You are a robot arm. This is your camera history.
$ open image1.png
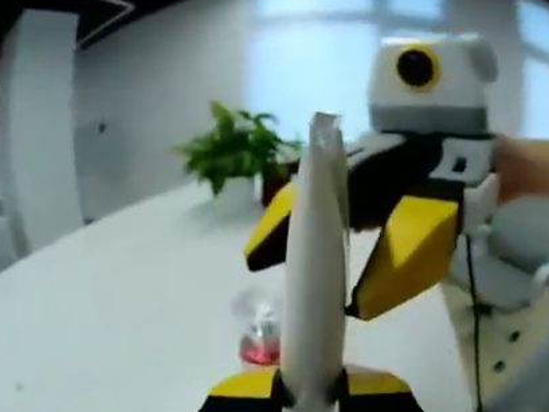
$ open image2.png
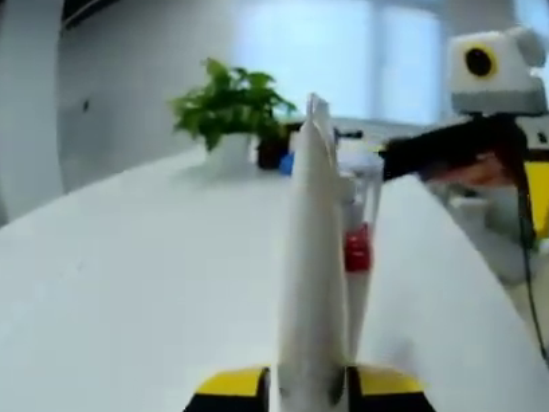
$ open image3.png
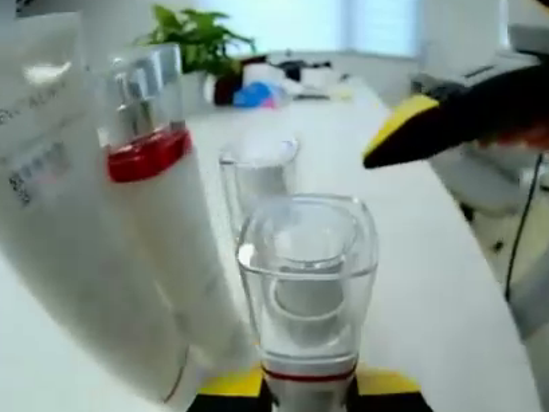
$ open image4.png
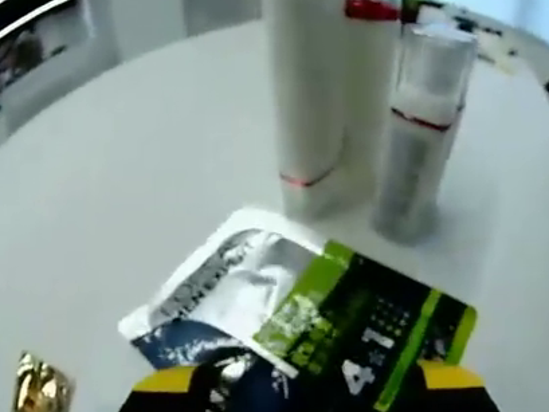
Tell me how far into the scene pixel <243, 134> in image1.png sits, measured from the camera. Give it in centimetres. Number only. 92.5
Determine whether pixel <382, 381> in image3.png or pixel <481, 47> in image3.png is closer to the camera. pixel <382, 381> in image3.png
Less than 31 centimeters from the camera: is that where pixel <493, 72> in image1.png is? Yep
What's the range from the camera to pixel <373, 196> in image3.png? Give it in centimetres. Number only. 30.6
